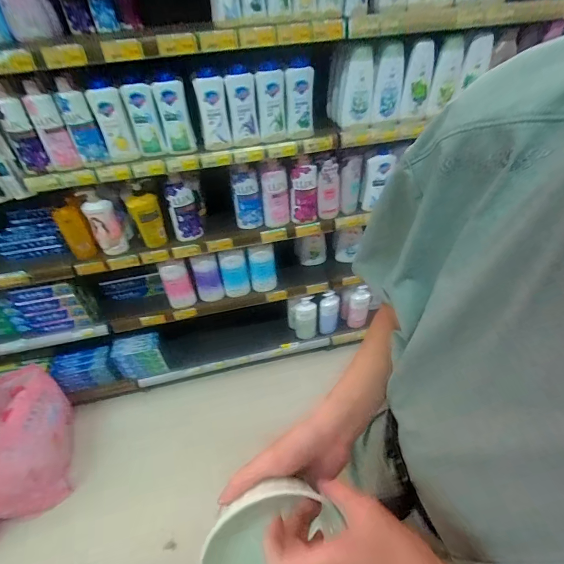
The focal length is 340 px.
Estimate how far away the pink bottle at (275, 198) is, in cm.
113.2
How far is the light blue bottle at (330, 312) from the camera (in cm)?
155.3
